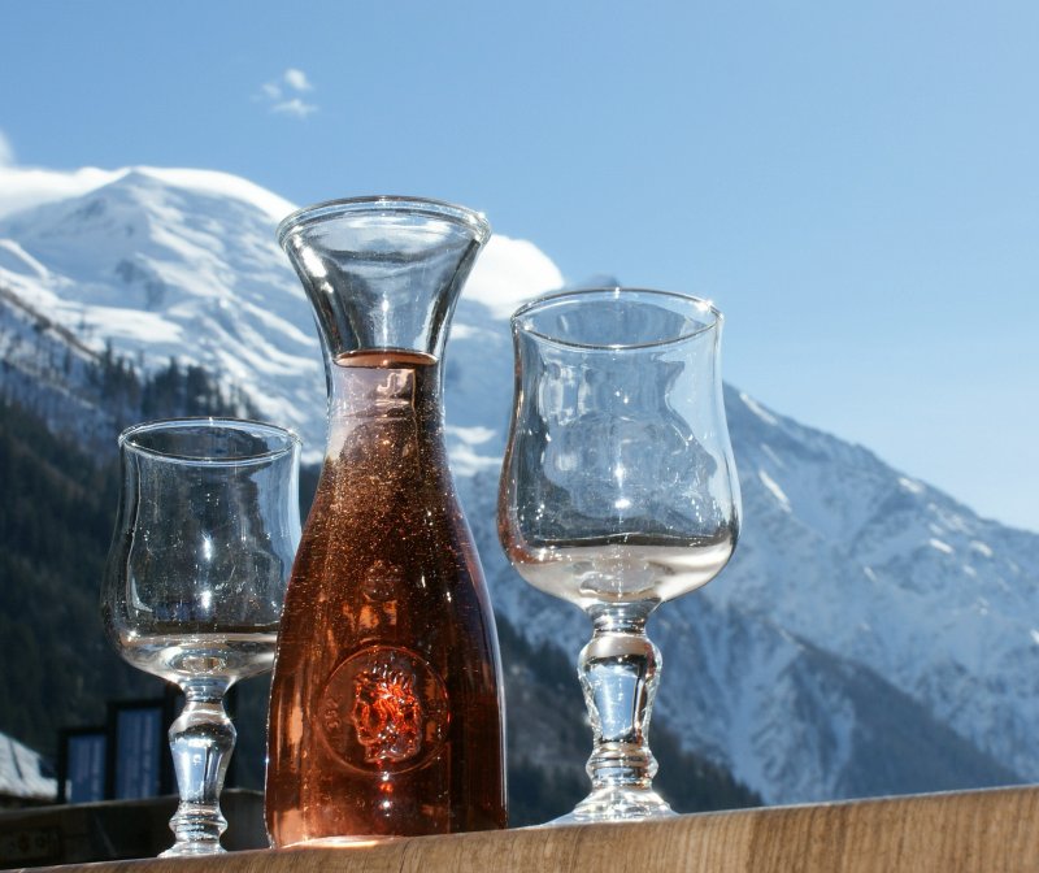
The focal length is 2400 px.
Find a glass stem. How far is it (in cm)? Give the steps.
Pixel: (620, 696)
Opposite edges: (620, 606), (621, 790)
Span in the image = √((621 − 620)² + (790 − 606)²) = 184 px
Real span ≈ 5.7 cm
Distance from the camera = focal length × real span / span in the image = 2400 × 5.7 / 184 = 74.3 cm
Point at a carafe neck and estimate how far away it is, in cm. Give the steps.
Pixel: (382, 270)
Opposite edges: (299, 273), (473, 263)
Span in the image = √((473 − 299)² + (273 − 263)²) = 174 px
Real span ≈ 5.8 cm
Distance from the camera = focal length × real span / span in the image = 2400 × 5.8 / 174 = 80.0 cm
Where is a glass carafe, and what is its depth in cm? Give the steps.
Pixel: (386, 551)
Opposite edges: (386, 198), (386, 832)
Span in the image = 832 − 198 = 634 px
Real span ≈ 19.8 cm
Distance from the camera = focal length × real span / span in the image = 2400 × 19.8 / 634 = 75.0 cm
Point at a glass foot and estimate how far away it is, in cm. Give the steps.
Pixel: (617, 807)
Opposite edges: (548, 822), (666, 802)
Span in the image = √((666 − 548)² + (822 − 802)²) = 120 px
Real span ≈ 3.6 cm
Distance from the camera = focal length × real span / span in the image = 2400 × 3.6 / 120 = 72.0 cm
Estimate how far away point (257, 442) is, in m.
0.925
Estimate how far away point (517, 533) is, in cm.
75.4
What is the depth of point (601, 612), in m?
0.744
